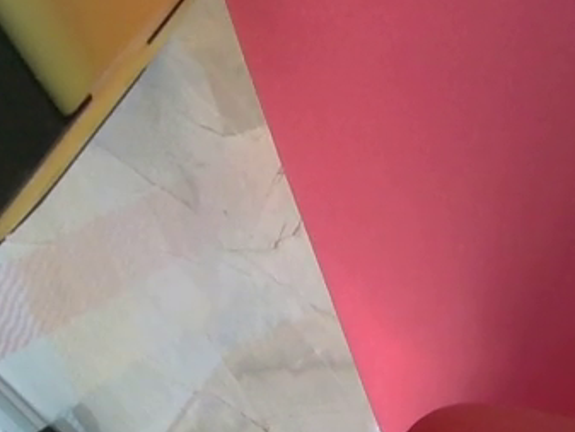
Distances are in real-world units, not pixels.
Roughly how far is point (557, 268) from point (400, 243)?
0.087 ft

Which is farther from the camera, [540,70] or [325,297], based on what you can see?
[325,297]

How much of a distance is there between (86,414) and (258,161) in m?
0.268

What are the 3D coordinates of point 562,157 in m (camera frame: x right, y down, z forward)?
(0.031, -0.007, 0.074)

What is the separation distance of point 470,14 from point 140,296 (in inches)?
5.82

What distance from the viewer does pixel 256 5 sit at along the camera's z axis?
103mm

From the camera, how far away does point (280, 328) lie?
0.146m

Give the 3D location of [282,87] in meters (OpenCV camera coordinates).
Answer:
(-0.001, -0.020, 0.107)

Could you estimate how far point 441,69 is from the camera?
82 mm

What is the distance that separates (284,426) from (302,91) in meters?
0.098

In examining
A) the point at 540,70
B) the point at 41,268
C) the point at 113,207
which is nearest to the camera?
the point at 540,70

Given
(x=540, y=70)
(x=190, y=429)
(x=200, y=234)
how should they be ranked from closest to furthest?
(x=540, y=70) < (x=200, y=234) < (x=190, y=429)

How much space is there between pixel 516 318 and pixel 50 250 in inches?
7.70

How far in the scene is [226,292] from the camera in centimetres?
15.8

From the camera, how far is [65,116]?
0.077 meters

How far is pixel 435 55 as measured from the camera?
0.081m

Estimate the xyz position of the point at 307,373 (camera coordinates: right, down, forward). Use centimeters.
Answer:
(0.5, 3.4, 14.6)

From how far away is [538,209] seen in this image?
0.260 feet

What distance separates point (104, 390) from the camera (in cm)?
29.3

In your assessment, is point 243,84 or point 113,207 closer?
point 243,84

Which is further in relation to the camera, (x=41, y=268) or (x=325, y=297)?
(x=41, y=268)

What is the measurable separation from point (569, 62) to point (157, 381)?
19.1 centimetres

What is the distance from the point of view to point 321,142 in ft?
0.345
